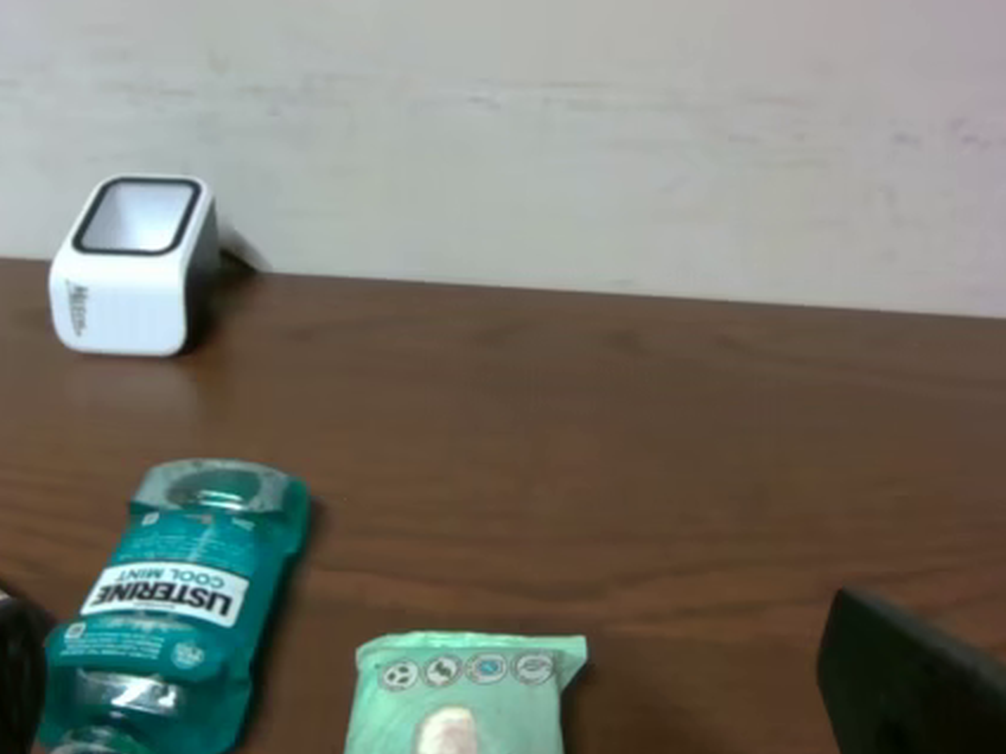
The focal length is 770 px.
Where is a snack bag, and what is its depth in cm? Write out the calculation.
Pixel: (454, 738)
Edges: (352, 725), (558, 725)
Span in pixels = 558 - 352 = 206 px
Physical span ≈ 6.4 cm
Depth = focal length · physical span / span in pixels = 770 · 6.4 / 206 = 23.9 cm
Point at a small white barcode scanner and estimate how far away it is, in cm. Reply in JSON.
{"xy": [136, 259], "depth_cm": 47.7}
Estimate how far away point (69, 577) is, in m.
0.330
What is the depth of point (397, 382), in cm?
47.7
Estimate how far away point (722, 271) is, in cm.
58.4
